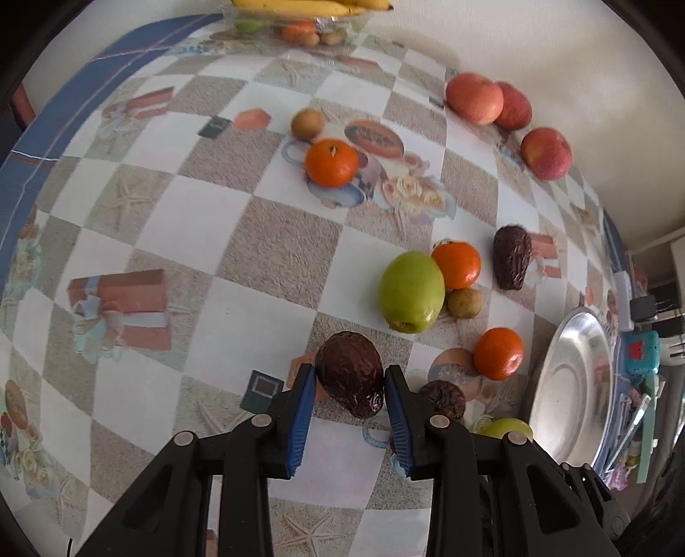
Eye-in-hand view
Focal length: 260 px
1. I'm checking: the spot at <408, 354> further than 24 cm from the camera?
no
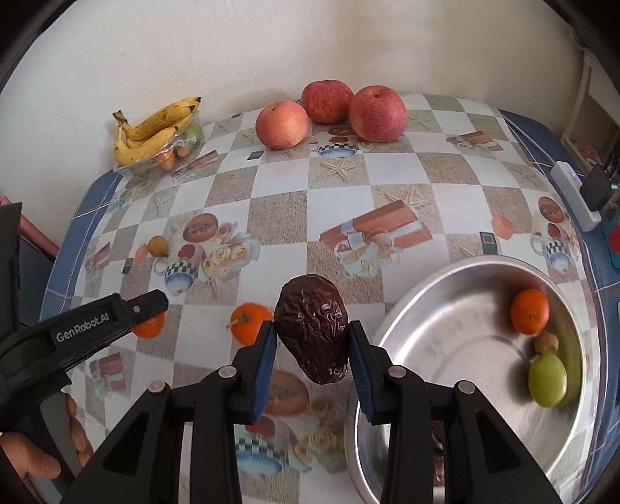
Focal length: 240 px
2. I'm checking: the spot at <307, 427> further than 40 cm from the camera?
no
